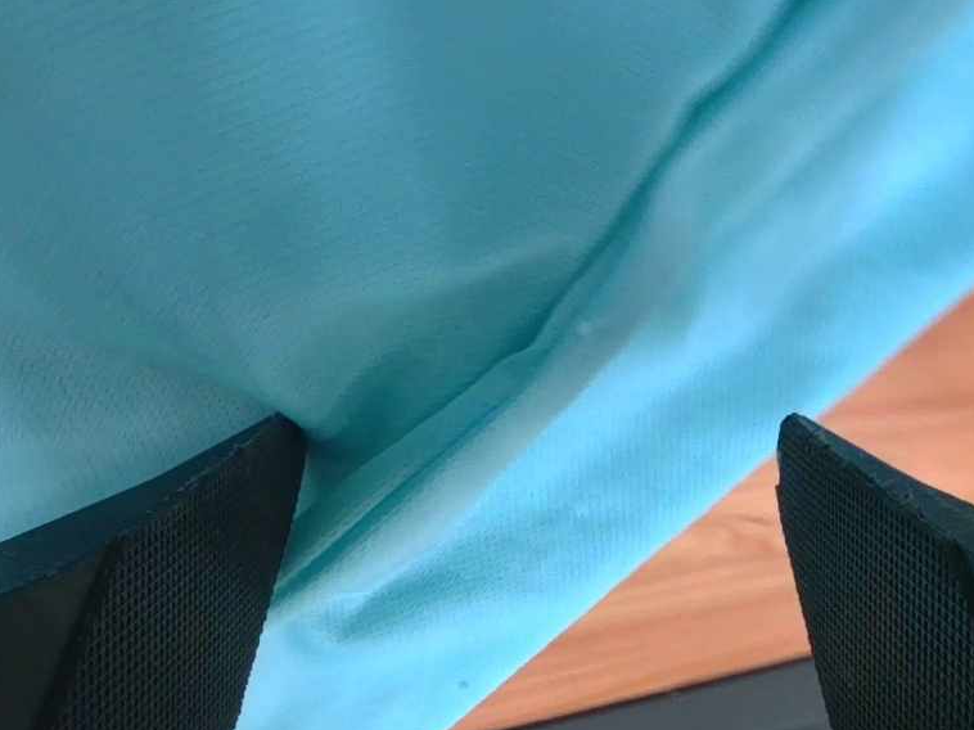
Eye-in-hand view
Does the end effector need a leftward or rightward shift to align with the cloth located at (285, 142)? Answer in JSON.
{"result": "left"}
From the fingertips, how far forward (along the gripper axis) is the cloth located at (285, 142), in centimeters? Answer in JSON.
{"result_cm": 1.3}
